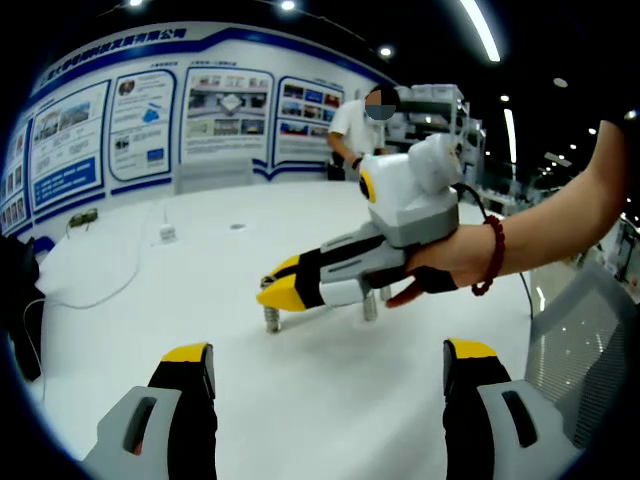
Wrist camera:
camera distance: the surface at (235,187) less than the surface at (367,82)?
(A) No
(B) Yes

(B)

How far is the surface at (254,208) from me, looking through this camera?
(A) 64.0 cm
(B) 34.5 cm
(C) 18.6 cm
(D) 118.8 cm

(A)

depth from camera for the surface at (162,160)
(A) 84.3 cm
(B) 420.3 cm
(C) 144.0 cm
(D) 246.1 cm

(C)

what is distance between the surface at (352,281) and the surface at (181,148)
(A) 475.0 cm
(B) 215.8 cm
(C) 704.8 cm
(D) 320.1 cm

(B)

